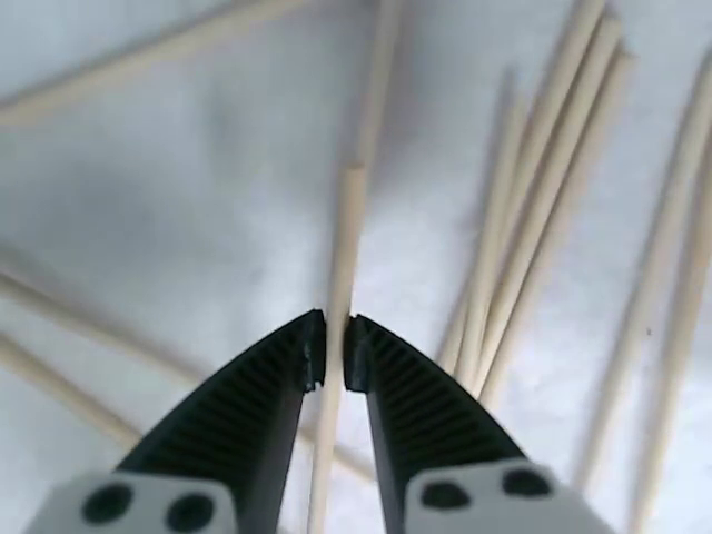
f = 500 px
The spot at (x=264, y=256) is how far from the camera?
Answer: 15 cm or so.
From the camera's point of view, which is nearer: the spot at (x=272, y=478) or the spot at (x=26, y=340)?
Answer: The nearer one is the spot at (x=272, y=478).
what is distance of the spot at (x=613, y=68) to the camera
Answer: About 13 cm from the camera.
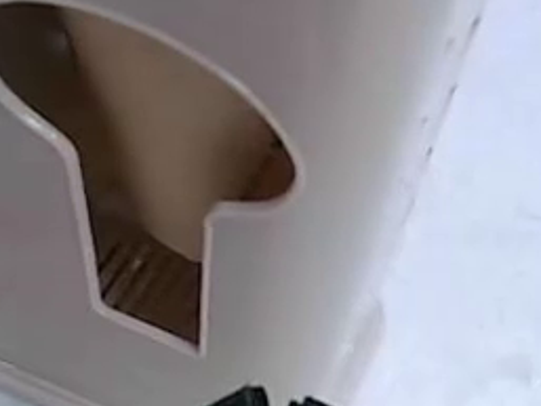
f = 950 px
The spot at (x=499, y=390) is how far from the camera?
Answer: 24 cm or so.
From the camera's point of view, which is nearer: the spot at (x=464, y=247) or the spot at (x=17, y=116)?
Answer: The nearer one is the spot at (x=17, y=116).
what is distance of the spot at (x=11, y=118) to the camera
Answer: About 15 cm from the camera.
